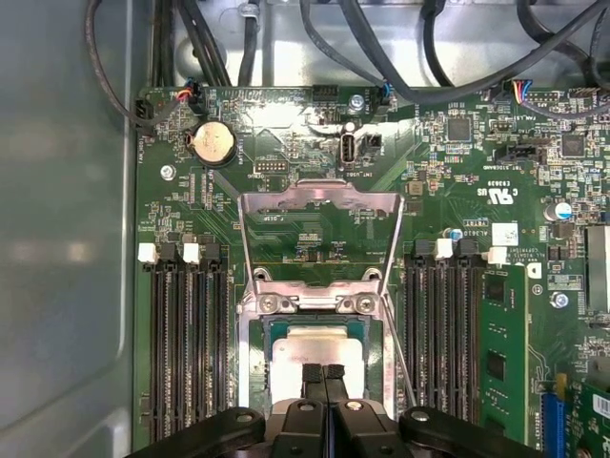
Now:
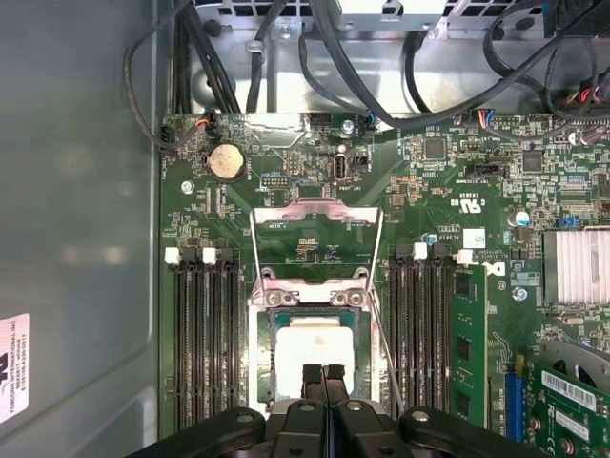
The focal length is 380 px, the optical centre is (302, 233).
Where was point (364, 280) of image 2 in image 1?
[376, 282]
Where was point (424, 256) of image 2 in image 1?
[448, 254]
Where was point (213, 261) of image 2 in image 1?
[196, 260]
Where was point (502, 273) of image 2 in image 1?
[538, 275]
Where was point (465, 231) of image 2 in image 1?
[494, 226]
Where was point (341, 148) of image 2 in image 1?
[349, 126]
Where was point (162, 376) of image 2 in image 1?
[136, 396]
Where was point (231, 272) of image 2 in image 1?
[218, 273]
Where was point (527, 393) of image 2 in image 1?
[572, 420]
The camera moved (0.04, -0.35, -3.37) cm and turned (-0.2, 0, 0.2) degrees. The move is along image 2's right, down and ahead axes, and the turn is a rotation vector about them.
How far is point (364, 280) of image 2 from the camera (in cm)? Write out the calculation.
In image 1: (376, 282)
Lens distortion: small
Corrected for the turn = (376, 282) rotated by (0.2, 0, -0.2) degrees = (376, 280)
Disparity in x = 376 - 364 = 12 px
Pixels from centre = 376 - 302 = 74 px
Depth = (focal length * move right - pixels from centre * move ahead) / disparity = (380 * 0.04 - 74 * (-3.37)) / 12 = (15.2 - (-249.38)) / 12 = 264.58 / 12 = 22.0 cm
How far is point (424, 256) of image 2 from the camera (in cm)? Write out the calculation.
In image 1: (448, 254)
Lens distortion: small
Corrected for the turn = (448, 254) rotated by (0.2, 0, -0.2) degrees = (448, 252)
Disparity in x = 448 - 424 = 24 px
Pixels from centre = 448 - 302 = 146 px
Depth = (focal length * move right - pixels from centre * move ahead) / disparity = (380 * 0.04 - 146 * (-3.37)) / 24 = (15.2 - (-492.02)) / 24 = 507.22 / 24 = 21.1 cm
